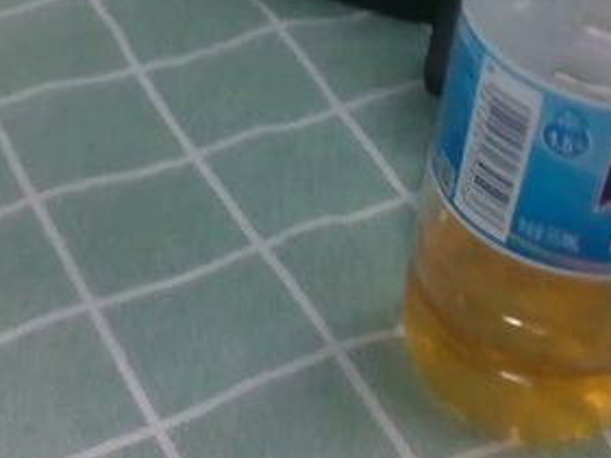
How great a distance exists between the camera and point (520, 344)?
27.7 cm

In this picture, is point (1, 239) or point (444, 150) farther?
point (1, 239)

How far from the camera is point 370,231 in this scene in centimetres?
34.5

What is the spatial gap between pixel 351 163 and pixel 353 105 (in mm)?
25

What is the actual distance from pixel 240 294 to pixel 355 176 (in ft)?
0.174

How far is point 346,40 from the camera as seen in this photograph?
0.398 meters

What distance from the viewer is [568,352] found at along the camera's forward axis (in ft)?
0.905

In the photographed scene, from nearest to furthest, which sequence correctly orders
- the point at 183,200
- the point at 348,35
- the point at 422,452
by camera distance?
the point at 422,452
the point at 183,200
the point at 348,35

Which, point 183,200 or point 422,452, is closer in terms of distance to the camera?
point 422,452

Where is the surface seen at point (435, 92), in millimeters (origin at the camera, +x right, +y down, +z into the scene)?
(38, -40, 382)

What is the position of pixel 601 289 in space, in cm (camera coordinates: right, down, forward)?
(5.8, 1.2, 26.1)

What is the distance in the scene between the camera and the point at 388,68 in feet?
1.284

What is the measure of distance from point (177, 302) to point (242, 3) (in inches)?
4.81

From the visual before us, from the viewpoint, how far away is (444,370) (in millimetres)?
297

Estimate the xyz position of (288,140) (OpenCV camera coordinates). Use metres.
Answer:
(-0.005, -0.025, 0.366)

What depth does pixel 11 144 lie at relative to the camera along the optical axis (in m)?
0.354

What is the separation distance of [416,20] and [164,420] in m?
0.167

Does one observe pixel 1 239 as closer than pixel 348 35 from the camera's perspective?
Yes

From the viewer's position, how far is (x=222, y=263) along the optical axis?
1.091ft

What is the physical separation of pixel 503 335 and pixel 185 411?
75 millimetres

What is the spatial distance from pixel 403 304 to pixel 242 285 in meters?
0.040

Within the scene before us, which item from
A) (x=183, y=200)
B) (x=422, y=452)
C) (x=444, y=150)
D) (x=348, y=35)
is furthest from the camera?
(x=348, y=35)

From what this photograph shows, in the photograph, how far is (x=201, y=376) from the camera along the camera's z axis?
308 mm
